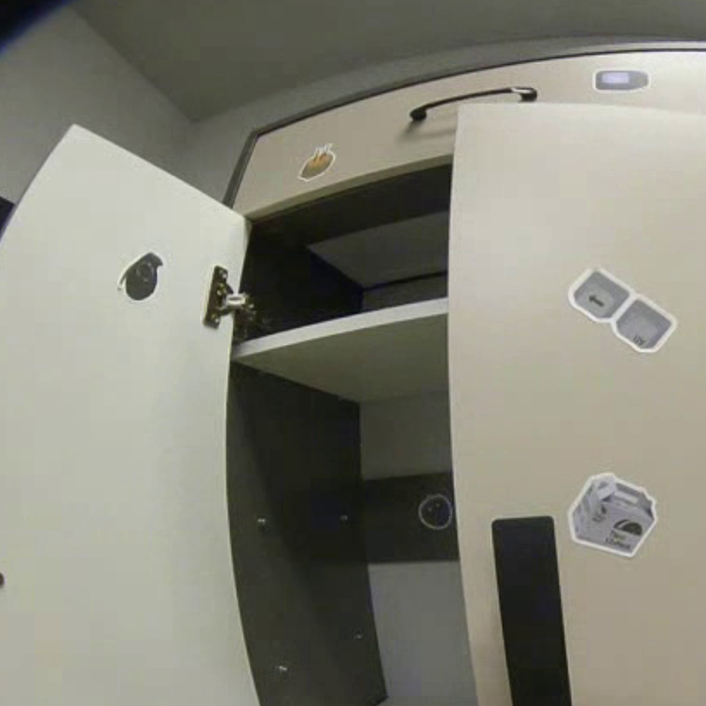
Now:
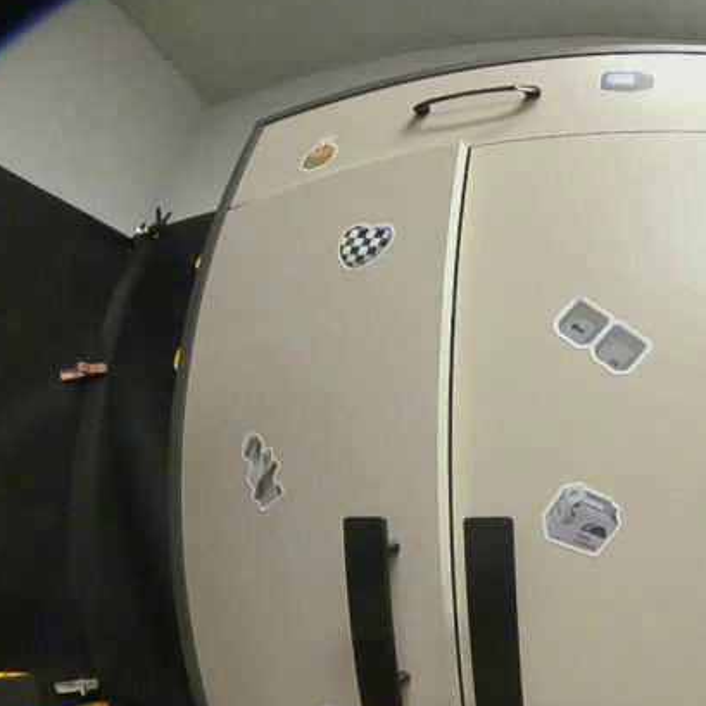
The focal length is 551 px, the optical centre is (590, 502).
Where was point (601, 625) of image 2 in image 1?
[634, 619]
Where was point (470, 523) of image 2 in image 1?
[500, 525]
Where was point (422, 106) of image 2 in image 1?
[418, 111]
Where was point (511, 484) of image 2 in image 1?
[534, 480]
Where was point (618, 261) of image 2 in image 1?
[627, 255]
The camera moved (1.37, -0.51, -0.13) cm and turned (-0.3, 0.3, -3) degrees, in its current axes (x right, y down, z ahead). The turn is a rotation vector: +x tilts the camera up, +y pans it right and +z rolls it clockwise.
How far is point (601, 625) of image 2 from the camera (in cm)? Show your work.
In image 1: (634, 619)
Lens distortion: too large to triangulate
Depth ≈ 32.2 cm
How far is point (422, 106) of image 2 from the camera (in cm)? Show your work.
In image 1: (418, 111)
Lens distortion: too large to triangulate
Depth ≈ 35.2 cm
